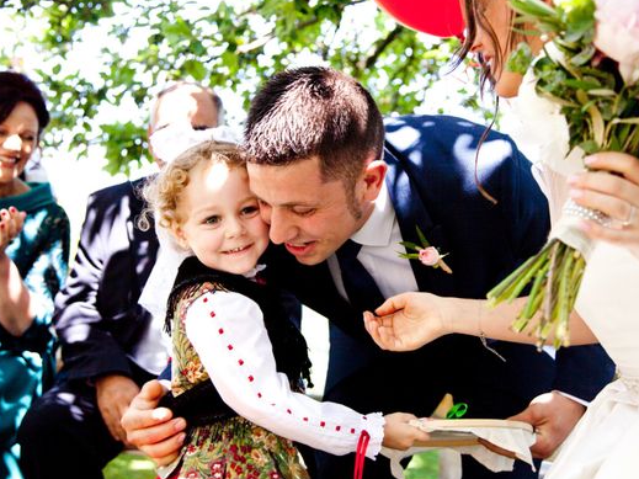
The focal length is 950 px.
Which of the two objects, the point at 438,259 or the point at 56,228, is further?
the point at 56,228

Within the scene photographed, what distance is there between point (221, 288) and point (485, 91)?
3.66 ft

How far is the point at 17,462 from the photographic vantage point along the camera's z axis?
433 centimetres

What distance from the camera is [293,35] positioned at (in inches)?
238

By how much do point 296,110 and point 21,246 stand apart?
217 cm

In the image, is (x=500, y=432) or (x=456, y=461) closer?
(x=500, y=432)

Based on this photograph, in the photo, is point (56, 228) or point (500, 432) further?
point (56, 228)

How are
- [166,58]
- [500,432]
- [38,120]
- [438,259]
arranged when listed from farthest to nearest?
1. [166,58]
2. [38,120]
3. [438,259]
4. [500,432]

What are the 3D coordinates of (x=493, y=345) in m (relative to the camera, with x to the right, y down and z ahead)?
(0.63, 0.38, 3.43)

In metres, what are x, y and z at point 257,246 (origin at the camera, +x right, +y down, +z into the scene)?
(-0.19, 0.02, 2.89)

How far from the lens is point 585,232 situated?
68.3 inches

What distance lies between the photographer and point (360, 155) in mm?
3061

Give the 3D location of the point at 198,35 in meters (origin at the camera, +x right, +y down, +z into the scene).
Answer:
(-0.75, -1.27, 5.88)

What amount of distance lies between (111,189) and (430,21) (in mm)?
1655

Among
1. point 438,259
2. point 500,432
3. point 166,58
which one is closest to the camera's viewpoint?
point 500,432

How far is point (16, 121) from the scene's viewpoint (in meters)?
4.52

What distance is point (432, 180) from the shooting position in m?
3.24

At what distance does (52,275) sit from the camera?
463 centimetres

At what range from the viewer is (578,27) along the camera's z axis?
1.62 metres

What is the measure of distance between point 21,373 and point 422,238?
221 centimetres

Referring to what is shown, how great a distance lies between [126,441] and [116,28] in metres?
3.20

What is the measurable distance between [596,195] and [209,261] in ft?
4.75

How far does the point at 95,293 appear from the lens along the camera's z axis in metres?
4.22
